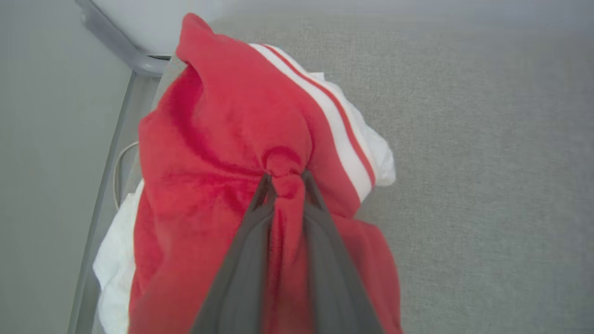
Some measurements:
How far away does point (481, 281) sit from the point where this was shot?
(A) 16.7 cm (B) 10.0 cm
A
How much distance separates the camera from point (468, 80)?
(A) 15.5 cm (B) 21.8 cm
B
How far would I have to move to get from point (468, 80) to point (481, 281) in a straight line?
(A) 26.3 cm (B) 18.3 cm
B
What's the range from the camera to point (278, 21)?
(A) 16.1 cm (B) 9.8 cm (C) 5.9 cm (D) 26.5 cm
D
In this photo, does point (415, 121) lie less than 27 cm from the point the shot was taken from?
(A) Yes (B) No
A
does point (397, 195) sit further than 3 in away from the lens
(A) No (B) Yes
B
